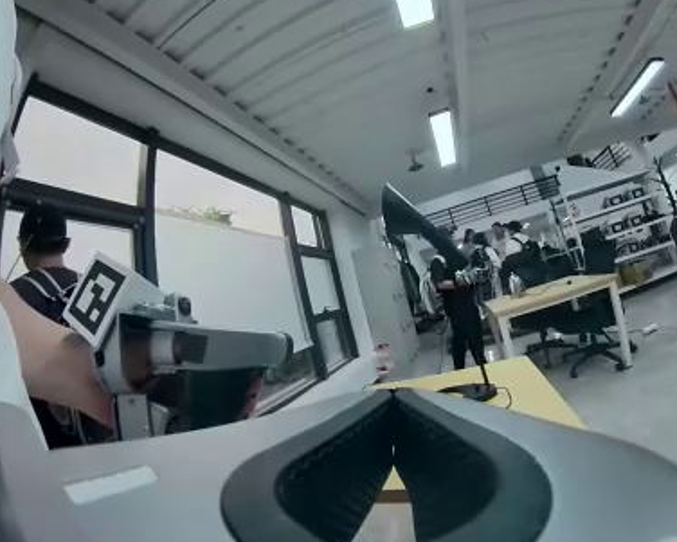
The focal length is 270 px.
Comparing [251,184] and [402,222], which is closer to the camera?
[402,222]

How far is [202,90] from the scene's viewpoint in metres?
1.738

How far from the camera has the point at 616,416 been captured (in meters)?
0.964

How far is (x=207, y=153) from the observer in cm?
222.8

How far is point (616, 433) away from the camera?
2.817 ft

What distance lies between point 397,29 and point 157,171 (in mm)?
2034

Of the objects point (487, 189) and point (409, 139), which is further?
point (487, 189)

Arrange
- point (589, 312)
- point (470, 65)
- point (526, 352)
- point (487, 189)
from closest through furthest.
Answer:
point (589, 312) < point (470, 65) < point (526, 352) < point (487, 189)

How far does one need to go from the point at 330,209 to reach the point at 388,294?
1538 millimetres

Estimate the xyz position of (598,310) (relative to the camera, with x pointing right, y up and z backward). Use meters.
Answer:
(1.915, -0.333, -1.463)

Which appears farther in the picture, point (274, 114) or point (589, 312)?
point (274, 114)

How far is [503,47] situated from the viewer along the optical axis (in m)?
1.658

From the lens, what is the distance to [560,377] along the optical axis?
66.97 inches

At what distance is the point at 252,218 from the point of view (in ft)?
8.945

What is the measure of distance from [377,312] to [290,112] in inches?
101.62

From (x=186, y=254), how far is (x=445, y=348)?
3868mm

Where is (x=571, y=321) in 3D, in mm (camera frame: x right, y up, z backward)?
(1865, -446, -1700)

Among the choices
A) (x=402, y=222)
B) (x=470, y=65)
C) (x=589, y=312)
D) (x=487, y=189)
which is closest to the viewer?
(x=402, y=222)

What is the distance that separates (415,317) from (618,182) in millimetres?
4229

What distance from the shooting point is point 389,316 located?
139.31 inches

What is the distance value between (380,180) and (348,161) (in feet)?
3.058

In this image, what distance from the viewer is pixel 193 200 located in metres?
2.114

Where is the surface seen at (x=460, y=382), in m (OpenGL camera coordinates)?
(0.379, -0.368, -0.787)
